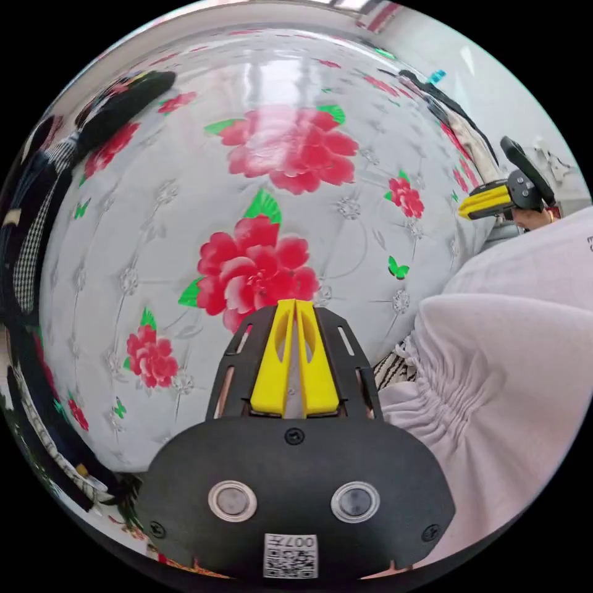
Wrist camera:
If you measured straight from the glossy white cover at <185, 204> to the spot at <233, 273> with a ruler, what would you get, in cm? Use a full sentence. The distance from the glossy white cover at <185, 204> to the spot at <233, 273> is 10.9 cm.
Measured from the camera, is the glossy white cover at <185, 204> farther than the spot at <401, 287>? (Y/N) N
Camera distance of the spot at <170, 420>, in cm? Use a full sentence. Looking through the camera, the spot at <170, 420> is about 16.1 cm away.
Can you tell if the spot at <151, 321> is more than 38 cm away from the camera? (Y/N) N
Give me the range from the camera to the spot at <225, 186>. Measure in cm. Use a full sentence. Relative to the camera, the spot at <225, 186> sits at a depth of 17.1 cm.
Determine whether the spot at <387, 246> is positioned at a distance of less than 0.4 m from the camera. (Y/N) Y
